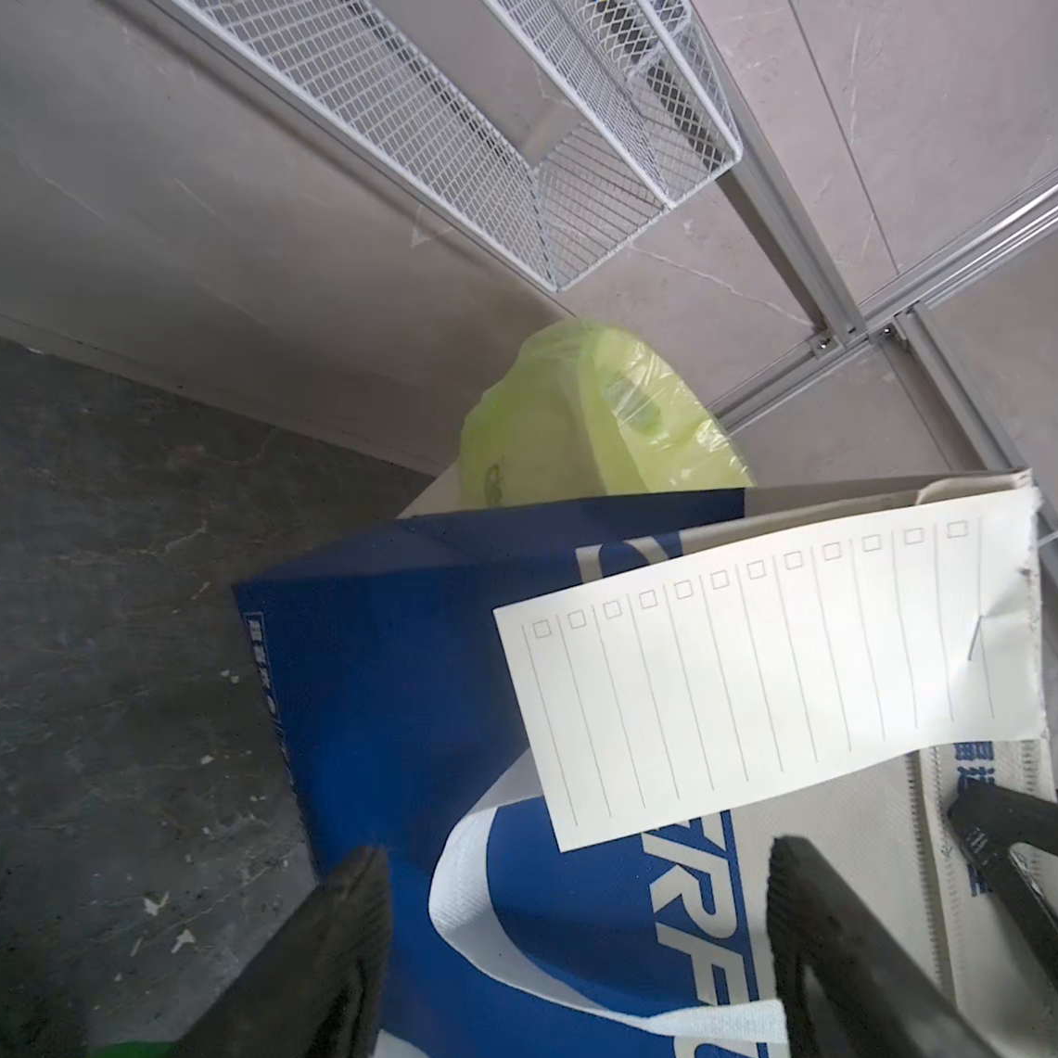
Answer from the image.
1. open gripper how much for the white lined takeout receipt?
6.5 cm
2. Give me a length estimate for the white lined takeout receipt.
13.9 cm
